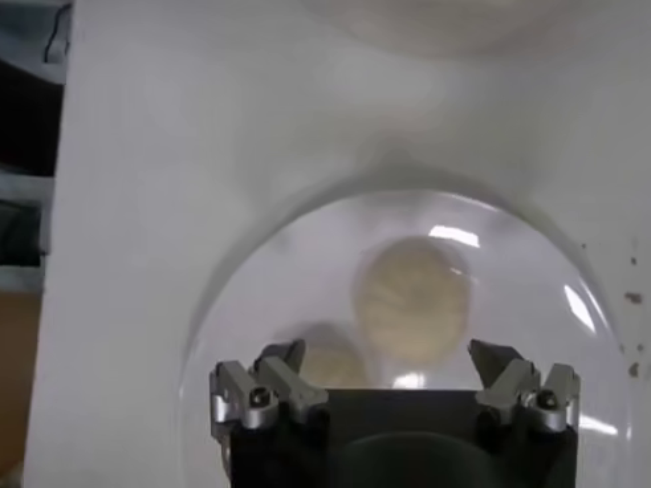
Which is closest to the camera between the surface at <15, 417> and the surface at <215, 228>?
surface at <215, 228>
Camera distance of the surface at <581, 188>? [m]
0.32
Give me the depth of the surface at <252, 242>. [m]
0.32
How far back from the lens is the surface at <208, 247>? [m]
0.32
What's the range from the camera to the surface at <447, 382>? [m]
0.31
how far away is the surface at <298, 257> from the camera in this shot
[m]
0.30
How far apart, point to point, are the surface at <15, 417> and the surface at <252, 242>? [m]
0.99
